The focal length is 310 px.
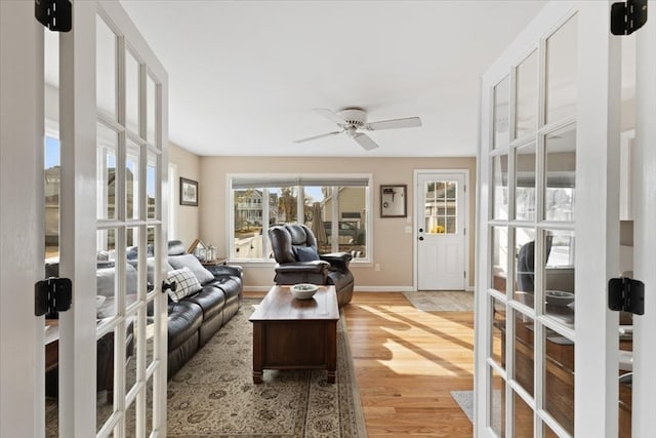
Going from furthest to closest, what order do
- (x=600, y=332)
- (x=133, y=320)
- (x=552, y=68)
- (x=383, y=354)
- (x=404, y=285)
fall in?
(x=404, y=285), (x=383, y=354), (x=133, y=320), (x=552, y=68), (x=600, y=332)

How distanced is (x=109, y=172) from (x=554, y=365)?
1650mm

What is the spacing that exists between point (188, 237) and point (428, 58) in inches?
168

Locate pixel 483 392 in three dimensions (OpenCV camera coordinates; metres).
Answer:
(0.76, 0.84, 1.51)

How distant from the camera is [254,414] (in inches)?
78.9

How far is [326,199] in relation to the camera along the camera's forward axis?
544cm

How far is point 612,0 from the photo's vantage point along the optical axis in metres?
0.79

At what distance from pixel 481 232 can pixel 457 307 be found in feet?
10.8

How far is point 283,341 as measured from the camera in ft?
7.99

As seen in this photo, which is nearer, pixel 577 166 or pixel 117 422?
pixel 577 166

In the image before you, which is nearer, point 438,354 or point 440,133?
point 438,354

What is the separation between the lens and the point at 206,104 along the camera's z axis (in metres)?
2.91

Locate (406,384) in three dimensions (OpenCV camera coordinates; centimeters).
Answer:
(60, 126, 237)

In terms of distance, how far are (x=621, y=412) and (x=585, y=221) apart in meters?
0.51

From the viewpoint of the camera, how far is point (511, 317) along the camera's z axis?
1274 millimetres

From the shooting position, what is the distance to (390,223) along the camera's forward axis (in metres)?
5.41

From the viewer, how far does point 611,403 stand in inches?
31.2

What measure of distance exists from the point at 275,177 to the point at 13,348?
4.80 meters

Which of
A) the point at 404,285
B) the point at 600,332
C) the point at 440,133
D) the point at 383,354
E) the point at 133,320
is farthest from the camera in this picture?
the point at 404,285

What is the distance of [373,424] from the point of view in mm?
1917

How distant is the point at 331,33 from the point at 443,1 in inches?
24.0

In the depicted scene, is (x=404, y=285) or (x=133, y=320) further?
(x=404, y=285)

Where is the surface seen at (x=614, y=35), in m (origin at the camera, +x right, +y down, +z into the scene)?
(0.72, -0.46, 0.78)
